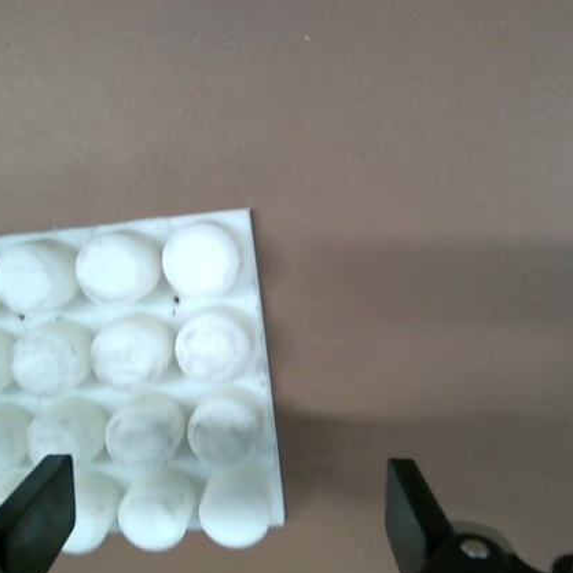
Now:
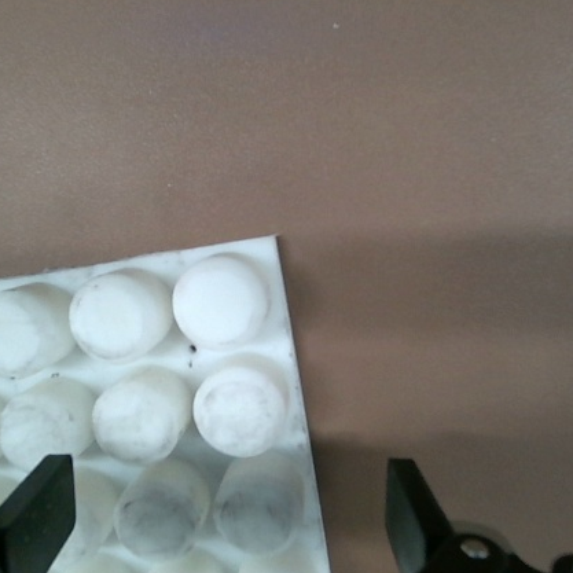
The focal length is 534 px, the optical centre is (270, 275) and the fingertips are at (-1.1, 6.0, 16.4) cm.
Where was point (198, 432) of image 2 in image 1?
[178, 365]
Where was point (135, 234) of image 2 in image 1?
[132, 202]
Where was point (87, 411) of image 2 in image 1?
[86, 347]
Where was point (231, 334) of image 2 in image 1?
[209, 286]
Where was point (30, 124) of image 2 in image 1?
[46, 104]
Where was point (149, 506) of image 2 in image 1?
[135, 425]
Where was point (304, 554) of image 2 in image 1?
[260, 470]
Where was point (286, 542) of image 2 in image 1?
[246, 457]
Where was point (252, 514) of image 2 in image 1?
[219, 434]
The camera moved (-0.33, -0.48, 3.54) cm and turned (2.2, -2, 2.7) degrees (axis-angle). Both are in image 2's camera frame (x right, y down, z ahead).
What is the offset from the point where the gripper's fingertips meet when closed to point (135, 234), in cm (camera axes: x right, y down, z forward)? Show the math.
Match in image 1: (132, 202)
Lens distortion: small
Corrected for the turn = (132, 202) rotated by (-2.2, 2, -2.7) degrees = (149, 229)
Parallax in x = 149 - 135 = 14 px
Pixels from centre = 149 - 270 = -121 px
Depth = (focal length × move right - pixels from centre × move ahead) / parallax = (534 × (-0.33) - (-121) × 3.54) / 14 = (-176.22 - (-428.34)) / 14 = 252.12 / 14 = 18.0 cm
Right of the camera = (x - centre x) × depth / focal length = (135 - 270) × 18.0 / 534 = -4.6 cm
Down from the camera = (y - centre y) × depth / focal length = (234 - 275) × 18.0 / 534 = -1.4 cm
From the fingertips = (right, down, depth) - fingertips = (-4.6, -1.4, 18.0) - (-1.1, 6.0, 16.4) = (-3.5, -7.4, 1.6) cm
Between the fingers? no
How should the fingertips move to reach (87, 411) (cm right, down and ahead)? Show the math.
Match in image 1: (86, 347)
Lens distortion: small
Corrected for the turn = (86, 347) rotated by (-2.2, 2, -2.7) degrees = (110, 375)
Parallax in y = 375 - 411 = -36 px
Pixels from centre = 375 - 275 = 100 px
Depth = (focal length × move down - pixels from centre × move ahead) / parallax = (534 × (-0.48) - 100 × 3.54) / (-36) = (-256.32 - 354) / (-36) = -610.32 / (-36) = 17.0 cm
Right of the camera = (x - centre x) × depth / focal length = (87 - 270) × 17.0 / 534 = -5.8 cm
Down from the camera = (y - centre y) × depth / focal length = (411 - 275) × 17.0 / 534 = 4.3 cm
From the fingertips = (right, down, depth) - fingertips = (-5.8, 4.3, 17.0) - (-1.1, 6.0, 16.4) = (-4.7, -1.7, 0.6) cm
Between the fingers? maybe
